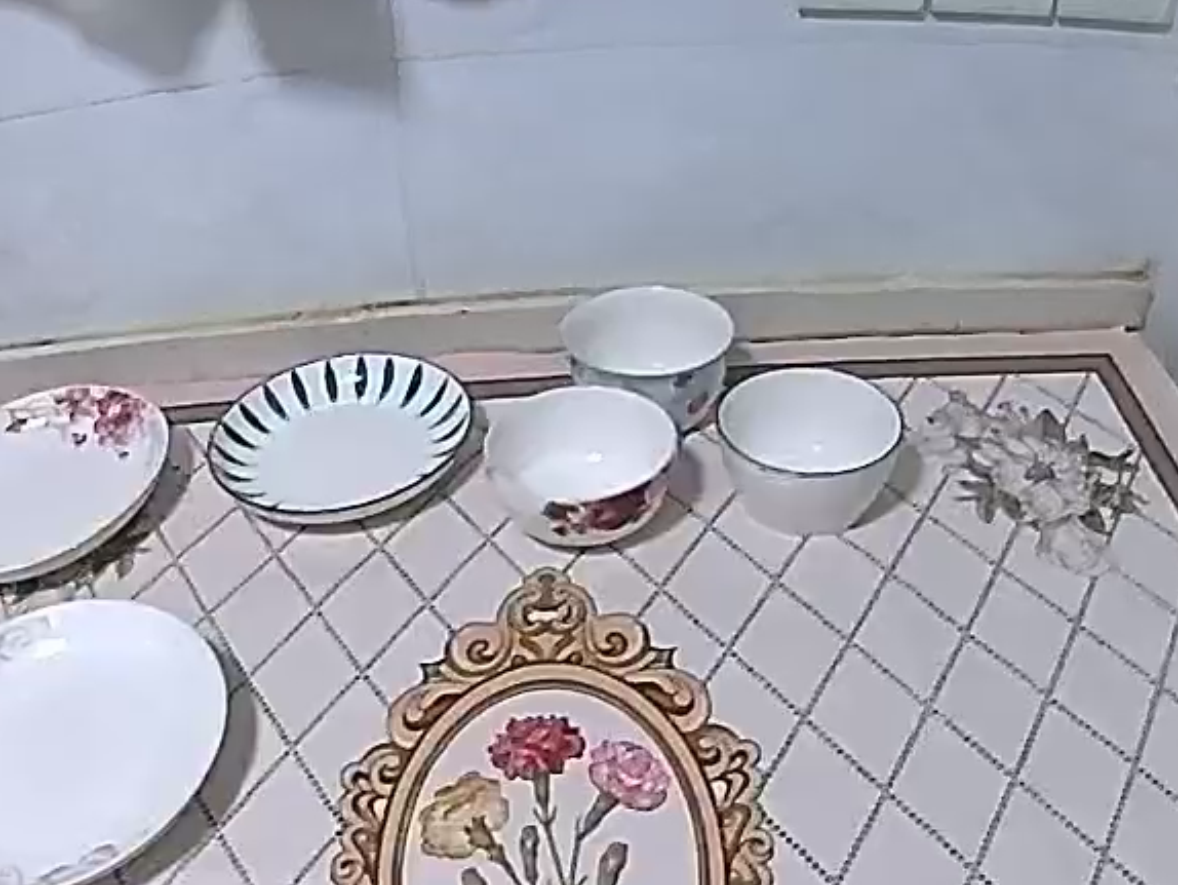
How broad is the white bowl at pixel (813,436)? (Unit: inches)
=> 4.2 inches.
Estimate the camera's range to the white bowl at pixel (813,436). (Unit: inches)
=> 31.5 inches.
